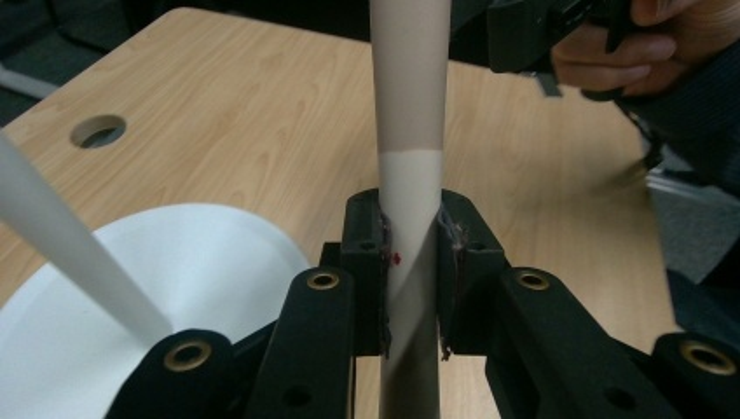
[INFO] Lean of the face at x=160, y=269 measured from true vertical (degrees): 90
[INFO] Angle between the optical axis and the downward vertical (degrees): 38
